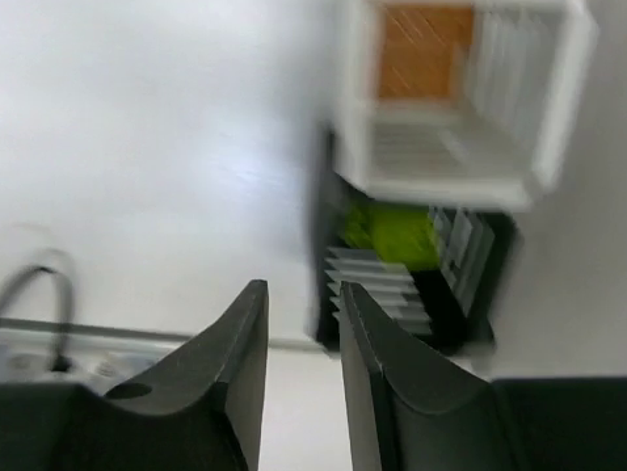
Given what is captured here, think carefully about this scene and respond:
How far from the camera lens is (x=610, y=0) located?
27.6 centimetres

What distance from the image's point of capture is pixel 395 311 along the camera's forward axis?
0.921 ft

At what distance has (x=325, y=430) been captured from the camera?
421 millimetres

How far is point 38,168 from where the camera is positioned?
0.305m

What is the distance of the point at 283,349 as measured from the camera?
1.250 ft

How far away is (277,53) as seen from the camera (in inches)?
11.07

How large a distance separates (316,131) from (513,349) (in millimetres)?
225

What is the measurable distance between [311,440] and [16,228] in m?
0.272

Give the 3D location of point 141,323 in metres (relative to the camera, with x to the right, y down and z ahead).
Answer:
(-0.121, 0.062, 0.364)

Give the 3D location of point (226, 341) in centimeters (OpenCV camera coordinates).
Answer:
(-1.7, 2.0, 9.9)

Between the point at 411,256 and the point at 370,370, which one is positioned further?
the point at 411,256

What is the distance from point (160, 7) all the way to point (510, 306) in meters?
0.302

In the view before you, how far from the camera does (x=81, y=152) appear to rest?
30.2 cm

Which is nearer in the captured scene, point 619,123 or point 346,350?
point 346,350

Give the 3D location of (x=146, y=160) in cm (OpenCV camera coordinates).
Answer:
(-10.0, -4.5, 30.7)

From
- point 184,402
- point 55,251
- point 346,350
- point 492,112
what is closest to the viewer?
point 184,402

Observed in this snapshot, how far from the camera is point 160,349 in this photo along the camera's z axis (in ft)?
1.213

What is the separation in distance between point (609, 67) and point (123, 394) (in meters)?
0.320

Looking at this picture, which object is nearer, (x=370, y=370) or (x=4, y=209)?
(x=370, y=370)

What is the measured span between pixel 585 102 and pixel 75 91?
29.7 cm

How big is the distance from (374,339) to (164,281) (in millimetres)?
273

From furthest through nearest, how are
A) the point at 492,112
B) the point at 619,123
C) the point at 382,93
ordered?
the point at 619,123 → the point at 382,93 → the point at 492,112

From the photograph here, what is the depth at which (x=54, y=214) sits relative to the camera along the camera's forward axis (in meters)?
0.320
